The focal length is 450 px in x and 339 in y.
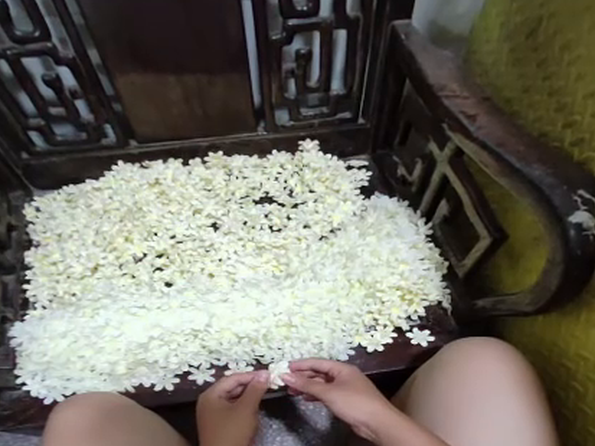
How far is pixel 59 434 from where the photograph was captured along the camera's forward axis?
1.127 feet

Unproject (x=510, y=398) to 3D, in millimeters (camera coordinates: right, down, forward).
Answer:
(197, 205, 376)

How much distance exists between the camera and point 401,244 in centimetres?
60.2

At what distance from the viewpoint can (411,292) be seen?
584 mm

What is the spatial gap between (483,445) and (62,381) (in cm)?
47.3

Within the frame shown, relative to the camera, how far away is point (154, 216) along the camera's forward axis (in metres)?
0.683

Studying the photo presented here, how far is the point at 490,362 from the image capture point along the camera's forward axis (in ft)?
1.344

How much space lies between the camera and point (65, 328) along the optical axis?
0.493 m

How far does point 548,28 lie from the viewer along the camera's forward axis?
1.796ft

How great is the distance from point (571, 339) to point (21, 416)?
0.621 m

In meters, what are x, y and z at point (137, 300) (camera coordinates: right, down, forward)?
(-0.189, 0.115, 0.525)

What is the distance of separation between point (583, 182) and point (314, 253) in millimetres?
314

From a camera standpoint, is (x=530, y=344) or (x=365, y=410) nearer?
(x=365, y=410)

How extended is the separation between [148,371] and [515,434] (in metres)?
0.403

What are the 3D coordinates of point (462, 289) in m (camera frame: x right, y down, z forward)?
(0.214, 0.110, 0.587)

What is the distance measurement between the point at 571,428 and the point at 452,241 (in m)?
0.317

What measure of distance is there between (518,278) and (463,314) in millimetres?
94

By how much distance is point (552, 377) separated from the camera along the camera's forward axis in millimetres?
453

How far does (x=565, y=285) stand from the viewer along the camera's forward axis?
1.269ft
